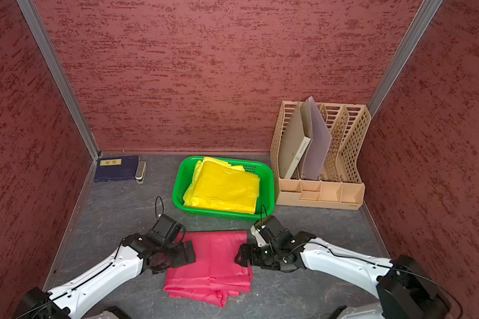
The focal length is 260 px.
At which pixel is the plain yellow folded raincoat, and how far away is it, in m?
(216, 184), 1.020 m
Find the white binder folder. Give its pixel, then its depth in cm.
(291, 154), 96.7 cm
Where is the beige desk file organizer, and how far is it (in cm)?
(341, 186), 101.0 cm
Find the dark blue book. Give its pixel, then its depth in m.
(117, 168), 1.169 m
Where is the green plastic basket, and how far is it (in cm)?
(258, 166), 106.5 cm
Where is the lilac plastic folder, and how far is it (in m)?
(320, 140), 0.950 m
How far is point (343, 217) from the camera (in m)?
1.020
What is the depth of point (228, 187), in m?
1.013
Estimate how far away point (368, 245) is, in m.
0.954
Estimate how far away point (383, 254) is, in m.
0.968
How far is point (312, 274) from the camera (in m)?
0.882
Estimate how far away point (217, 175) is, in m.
1.050
